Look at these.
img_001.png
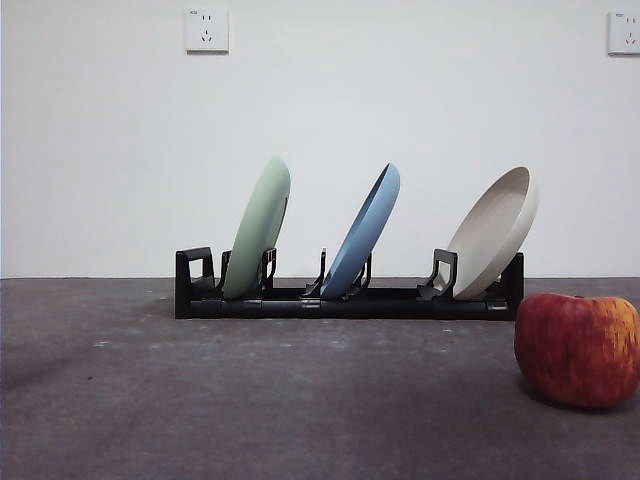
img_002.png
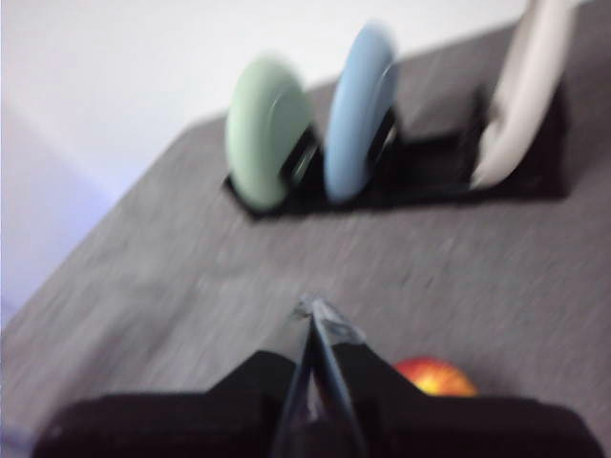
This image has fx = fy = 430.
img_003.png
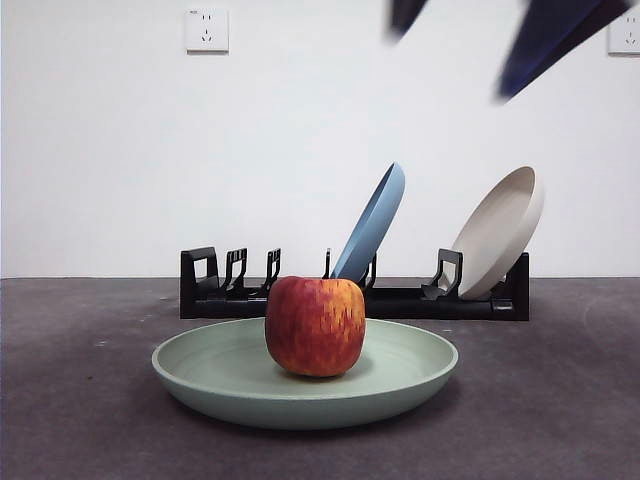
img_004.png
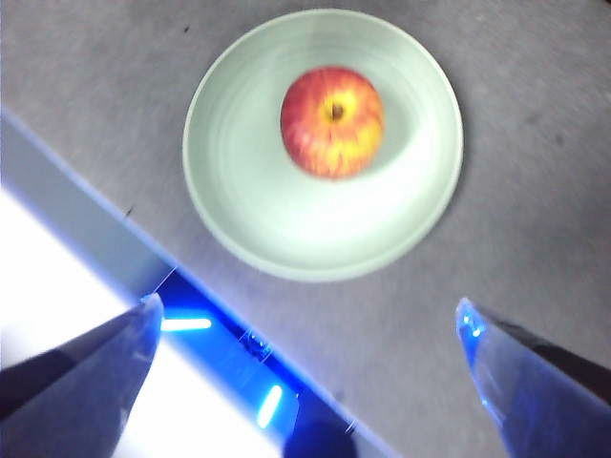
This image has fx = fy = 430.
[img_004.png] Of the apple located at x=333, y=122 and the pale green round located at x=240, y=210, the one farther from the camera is the pale green round.
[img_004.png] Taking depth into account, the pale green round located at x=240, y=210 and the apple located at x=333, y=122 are 11cm apart.
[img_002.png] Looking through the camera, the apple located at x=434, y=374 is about 28cm away.
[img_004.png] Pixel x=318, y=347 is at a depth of 32cm.
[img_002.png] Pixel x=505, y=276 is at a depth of 37cm.
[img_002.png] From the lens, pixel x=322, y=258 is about 50cm away.
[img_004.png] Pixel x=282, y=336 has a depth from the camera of 32cm.
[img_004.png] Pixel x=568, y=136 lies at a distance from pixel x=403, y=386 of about 22cm.
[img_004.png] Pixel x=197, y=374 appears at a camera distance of 33cm.
